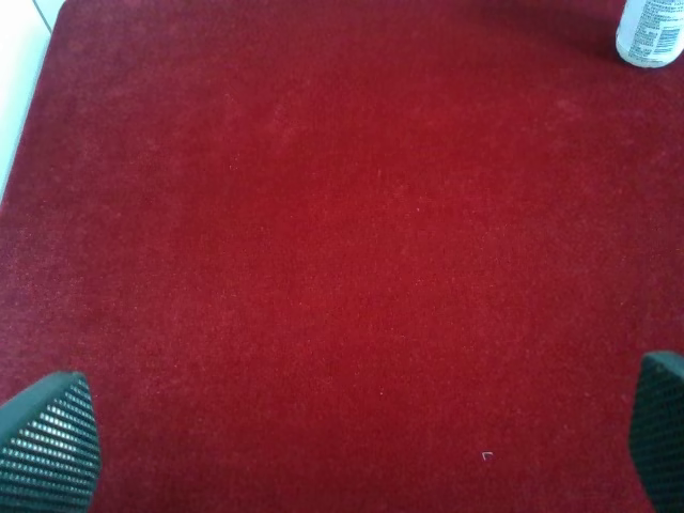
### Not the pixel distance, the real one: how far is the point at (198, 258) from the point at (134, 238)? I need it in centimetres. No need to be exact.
Around 5 centimetres, point to point.

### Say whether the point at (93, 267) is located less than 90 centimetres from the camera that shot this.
yes

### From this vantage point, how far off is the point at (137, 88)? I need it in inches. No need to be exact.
It's roughly 21 inches from the lens.

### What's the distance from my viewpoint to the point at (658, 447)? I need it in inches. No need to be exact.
I'd estimate 4 inches.

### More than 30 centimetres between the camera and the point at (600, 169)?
yes

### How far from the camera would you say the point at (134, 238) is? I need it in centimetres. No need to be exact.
About 44 centimetres.

